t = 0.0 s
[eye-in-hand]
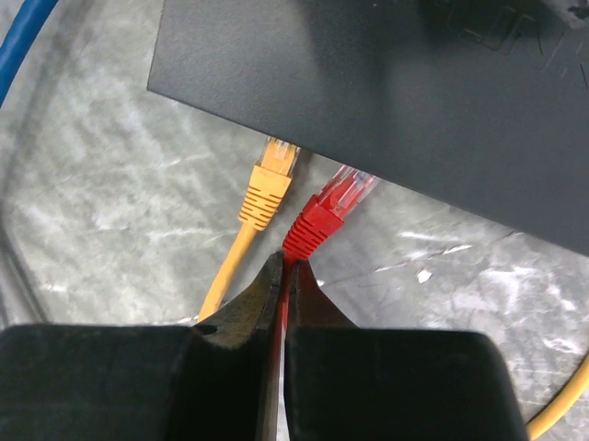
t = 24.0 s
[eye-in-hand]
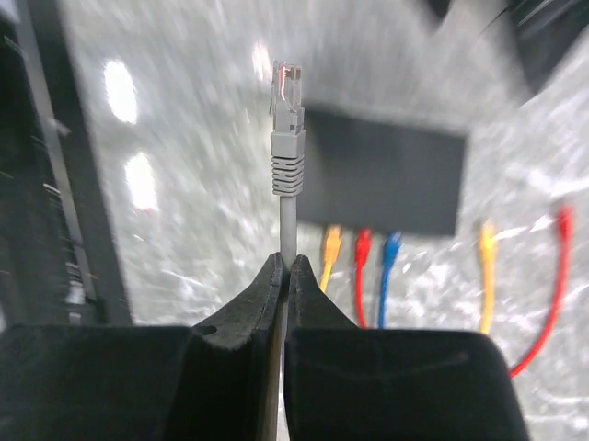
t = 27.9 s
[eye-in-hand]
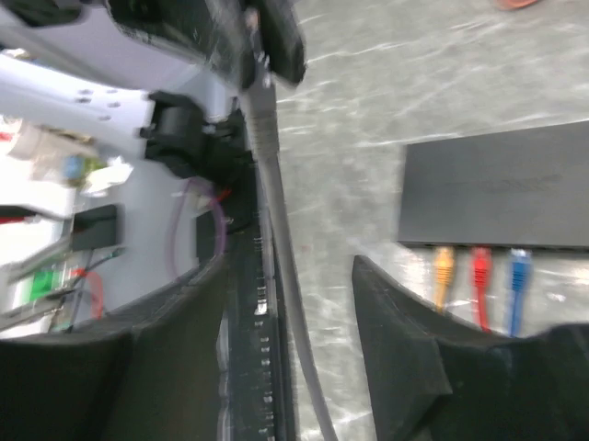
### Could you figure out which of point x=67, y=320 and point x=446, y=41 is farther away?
Point x=67, y=320

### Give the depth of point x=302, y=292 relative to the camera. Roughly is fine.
412 millimeters

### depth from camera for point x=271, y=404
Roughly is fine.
392 millimeters

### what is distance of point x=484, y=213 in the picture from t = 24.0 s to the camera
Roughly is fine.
371 millimeters

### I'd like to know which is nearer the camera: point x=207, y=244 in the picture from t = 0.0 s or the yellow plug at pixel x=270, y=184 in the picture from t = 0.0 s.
The yellow plug at pixel x=270, y=184 in the picture from t = 0.0 s

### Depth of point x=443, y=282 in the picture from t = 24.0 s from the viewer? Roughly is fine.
365 millimeters

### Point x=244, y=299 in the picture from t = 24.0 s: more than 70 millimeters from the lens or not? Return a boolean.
True

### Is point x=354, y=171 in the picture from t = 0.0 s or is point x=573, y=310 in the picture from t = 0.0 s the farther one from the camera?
Point x=573, y=310 in the picture from t = 0.0 s

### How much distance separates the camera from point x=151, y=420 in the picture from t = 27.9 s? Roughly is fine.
77 millimeters

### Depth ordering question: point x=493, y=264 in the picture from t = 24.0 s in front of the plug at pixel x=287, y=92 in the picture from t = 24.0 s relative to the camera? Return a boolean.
False

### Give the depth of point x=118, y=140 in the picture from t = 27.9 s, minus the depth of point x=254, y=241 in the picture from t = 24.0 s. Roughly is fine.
80 millimeters

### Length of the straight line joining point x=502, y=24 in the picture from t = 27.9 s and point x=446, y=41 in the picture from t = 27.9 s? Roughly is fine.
55 millimeters

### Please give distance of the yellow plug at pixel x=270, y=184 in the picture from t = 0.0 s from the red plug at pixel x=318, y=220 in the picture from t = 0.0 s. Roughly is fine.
22 millimeters

